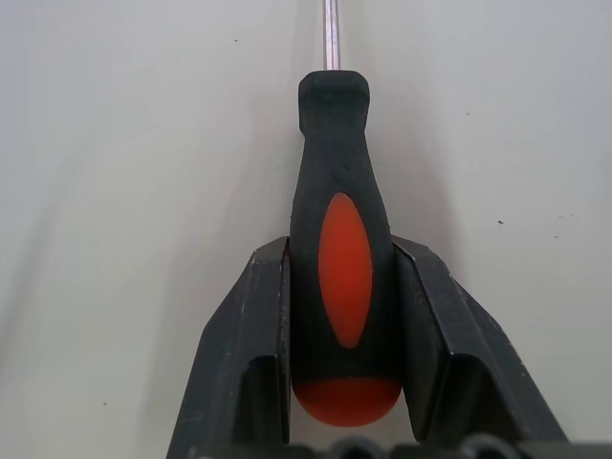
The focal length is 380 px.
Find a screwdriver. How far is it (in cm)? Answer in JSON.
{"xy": [342, 259], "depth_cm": 7.6}
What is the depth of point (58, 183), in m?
0.114
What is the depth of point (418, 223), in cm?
10.6
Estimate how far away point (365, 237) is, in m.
0.078
